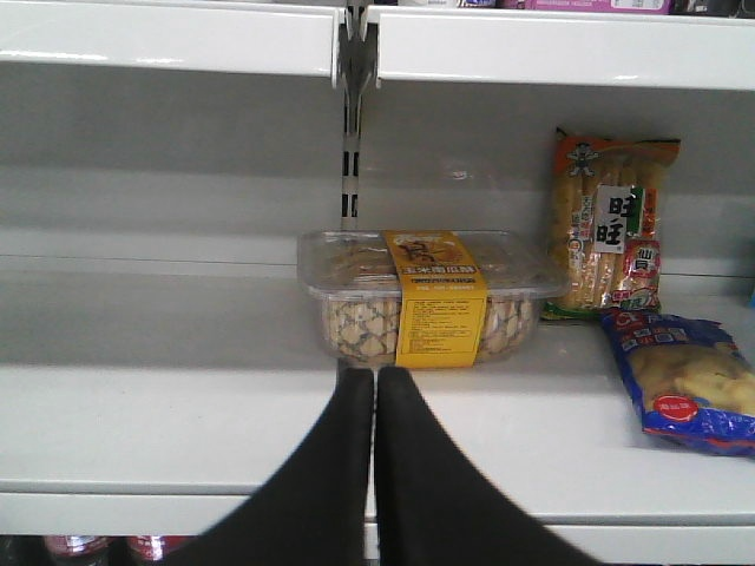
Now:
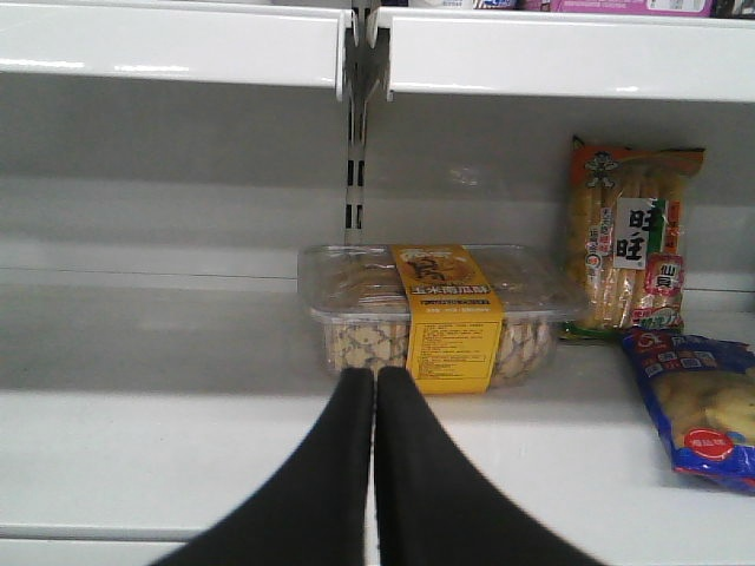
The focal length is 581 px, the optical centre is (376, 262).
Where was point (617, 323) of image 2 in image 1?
[598, 304]
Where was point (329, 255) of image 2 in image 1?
[326, 240]
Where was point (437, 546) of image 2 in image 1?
on the gripper
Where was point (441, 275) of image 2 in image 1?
[431, 257]
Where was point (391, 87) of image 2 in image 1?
[379, 75]
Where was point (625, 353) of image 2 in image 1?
[604, 331]
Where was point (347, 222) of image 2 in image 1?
[343, 211]
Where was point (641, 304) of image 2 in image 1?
[620, 286]
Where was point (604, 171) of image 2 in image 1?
[585, 161]
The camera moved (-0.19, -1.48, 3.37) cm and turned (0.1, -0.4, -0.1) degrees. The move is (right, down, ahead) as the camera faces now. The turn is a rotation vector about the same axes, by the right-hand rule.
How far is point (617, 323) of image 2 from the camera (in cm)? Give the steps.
Match in image 1: (598, 304)
Lens distortion: small
Without the rotation = (598, 304) rotated by (-0.1, 0.4, 0.1) degrees = (603, 306)
Parallax in y = 306 − 323 = -17 px
Pixels from centre = 306 − 262 = 44 px
Depth = (focal length × move down − pixels from centre × move ahead) ÷ parallax = (581 × (-1.48) − 44 × 3.37) ÷ (-17) = (-859.88 − 148.28) ÷ (-17) = -1008.16 ÷ (-17) = 59.3 cm
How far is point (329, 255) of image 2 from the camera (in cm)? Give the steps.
Match in image 1: (326, 240)
Lens distortion: small
Without the rotation = (326, 240) rotated by (-0.1, 0.4, 0.1) degrees = (330, 241)
Parallax in y = 241 − 255 = -14 px
Pixels from centre = 241 − 262 = -21 px
Depth = (focal length × move down − pixels from centre × move ahead) ÷ parallax = (581 × (-1.48) − (-21) × 3.37) ÷ (-14) = (-859.88 − (-70.77)) ÷ (-14) = -789.11 ÷ (-14) = 56.4 cm
